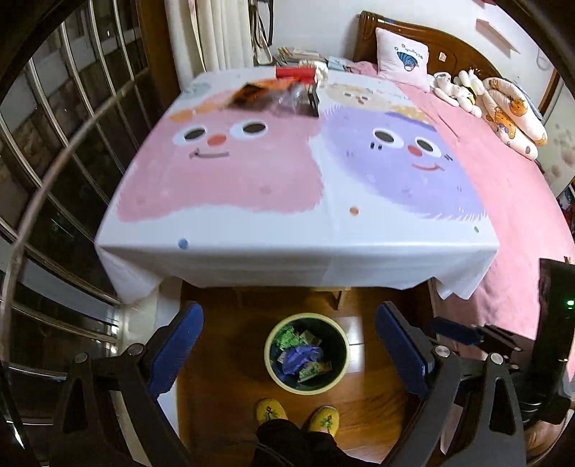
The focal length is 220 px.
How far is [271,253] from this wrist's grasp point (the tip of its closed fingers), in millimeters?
121

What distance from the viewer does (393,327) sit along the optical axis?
0.087m

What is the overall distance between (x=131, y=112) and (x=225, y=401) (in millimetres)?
1060

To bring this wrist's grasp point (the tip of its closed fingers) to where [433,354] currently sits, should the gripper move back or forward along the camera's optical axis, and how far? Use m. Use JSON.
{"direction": "back", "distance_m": 0.068}

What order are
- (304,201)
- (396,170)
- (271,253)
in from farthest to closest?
(396,170) → (304,201) → (271,253)

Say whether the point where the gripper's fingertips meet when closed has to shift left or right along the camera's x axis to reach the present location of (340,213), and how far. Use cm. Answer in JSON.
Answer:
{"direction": "right", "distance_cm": 6.7}

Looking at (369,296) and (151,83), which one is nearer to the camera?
(151,83)

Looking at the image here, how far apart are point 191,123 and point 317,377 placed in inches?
30.24

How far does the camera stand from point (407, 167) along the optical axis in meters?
0.321

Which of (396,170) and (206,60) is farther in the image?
(206,60)

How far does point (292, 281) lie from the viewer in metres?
0.320

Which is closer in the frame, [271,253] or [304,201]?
[271,253]

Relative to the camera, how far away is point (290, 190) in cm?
28.3

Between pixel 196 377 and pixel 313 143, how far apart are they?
2.854 feet

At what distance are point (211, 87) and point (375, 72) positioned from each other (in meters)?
1.005

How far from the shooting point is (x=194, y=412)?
0.625 m

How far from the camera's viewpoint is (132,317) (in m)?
0.501

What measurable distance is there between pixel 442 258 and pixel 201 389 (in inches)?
34.62

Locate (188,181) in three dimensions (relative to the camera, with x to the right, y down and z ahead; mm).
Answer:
(-142, -89, 290)

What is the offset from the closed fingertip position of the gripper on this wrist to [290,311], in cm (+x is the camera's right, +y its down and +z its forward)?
(1.7, 23.5, 71.3)

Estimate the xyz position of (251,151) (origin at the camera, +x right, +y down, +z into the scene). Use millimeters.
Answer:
(-54, -143, 320)

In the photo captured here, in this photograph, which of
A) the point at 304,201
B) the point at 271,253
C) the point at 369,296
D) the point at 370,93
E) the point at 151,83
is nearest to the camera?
the point at 271,253

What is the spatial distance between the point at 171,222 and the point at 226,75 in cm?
53.8

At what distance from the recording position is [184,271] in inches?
11.47

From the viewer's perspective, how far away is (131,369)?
2.13 inches

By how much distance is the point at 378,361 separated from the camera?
75.3cm

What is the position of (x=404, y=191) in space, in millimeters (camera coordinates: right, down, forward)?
(176, -77, 292)
